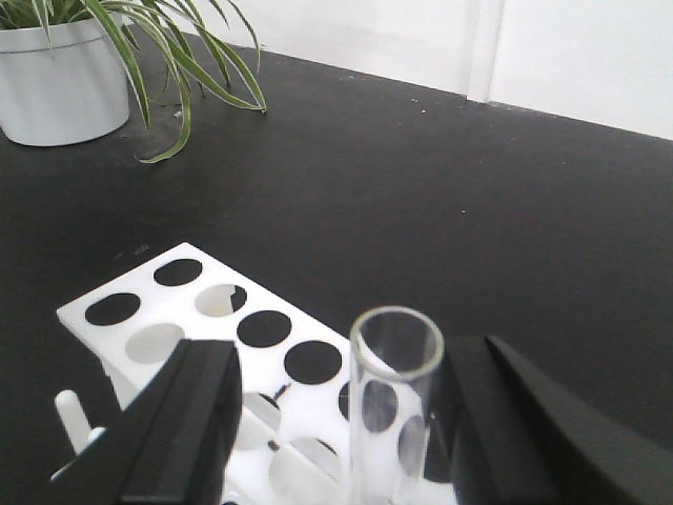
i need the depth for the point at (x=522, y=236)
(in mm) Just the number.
445
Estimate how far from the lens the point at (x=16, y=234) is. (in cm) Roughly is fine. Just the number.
45
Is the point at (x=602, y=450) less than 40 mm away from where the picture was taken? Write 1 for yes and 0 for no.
0
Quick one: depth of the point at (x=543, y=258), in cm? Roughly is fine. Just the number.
42
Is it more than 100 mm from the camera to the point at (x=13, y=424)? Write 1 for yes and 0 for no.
1
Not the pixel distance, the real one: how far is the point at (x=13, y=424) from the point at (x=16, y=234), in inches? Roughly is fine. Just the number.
8
